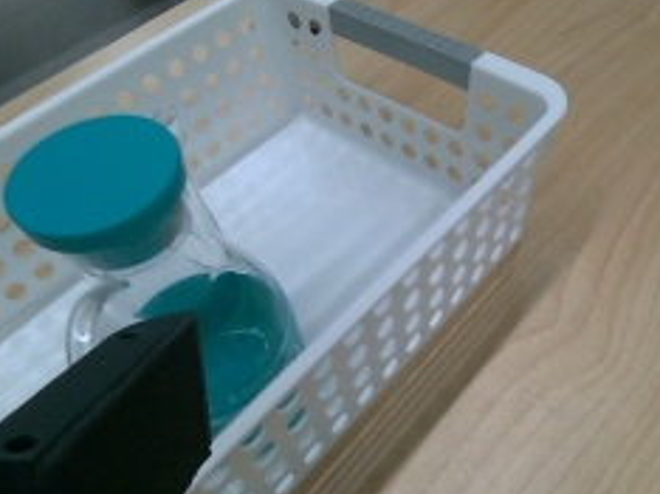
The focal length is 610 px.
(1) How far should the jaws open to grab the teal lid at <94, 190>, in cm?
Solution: Measured across, the teal lid at <94, 190> comes to 4.2 centimeters.
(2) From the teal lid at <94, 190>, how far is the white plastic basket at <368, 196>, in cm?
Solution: From the teal lid at <94, 190> to the white plastic basket at <368, 196> it is 17.0 centimeters.
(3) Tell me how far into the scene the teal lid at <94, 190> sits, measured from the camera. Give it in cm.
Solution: The teal lid at <94, 190> sits 14.6 centimeters from the camera.
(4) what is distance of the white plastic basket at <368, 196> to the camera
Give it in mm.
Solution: The distance between the lens and the white plastic basket at <368, 196> is 304 millimeters.
